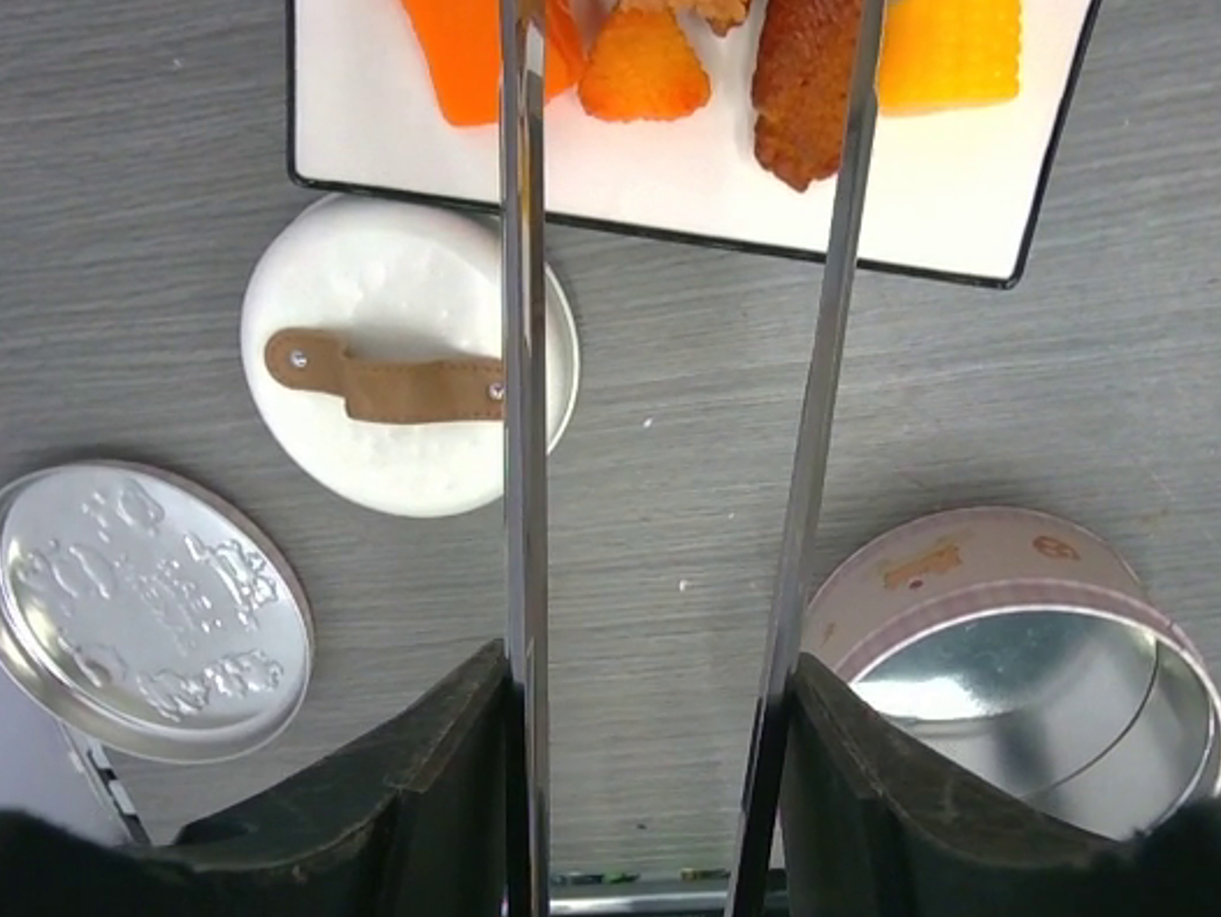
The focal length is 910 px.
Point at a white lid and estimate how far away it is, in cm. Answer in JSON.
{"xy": [391, 275], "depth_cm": 27.3}
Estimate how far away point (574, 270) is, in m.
0.293
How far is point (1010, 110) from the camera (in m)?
0.244
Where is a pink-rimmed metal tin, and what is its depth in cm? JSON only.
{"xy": [1010, 634], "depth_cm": 34.4}
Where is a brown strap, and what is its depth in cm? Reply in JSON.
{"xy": [381, 391], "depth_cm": 27.2}
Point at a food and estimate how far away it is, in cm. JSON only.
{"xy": [644, 75], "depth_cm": 24.1}
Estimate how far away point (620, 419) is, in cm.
31.6
